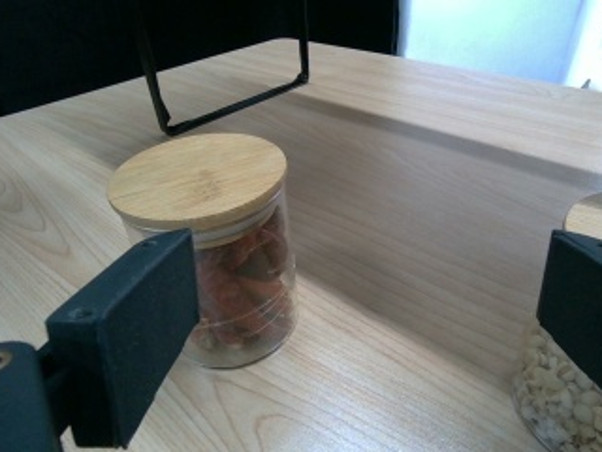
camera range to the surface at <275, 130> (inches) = 15.5
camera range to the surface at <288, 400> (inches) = 6.8
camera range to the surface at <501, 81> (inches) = 18.6
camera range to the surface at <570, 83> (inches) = 66.3
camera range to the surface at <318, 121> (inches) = 16.0
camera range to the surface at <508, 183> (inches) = 11.6
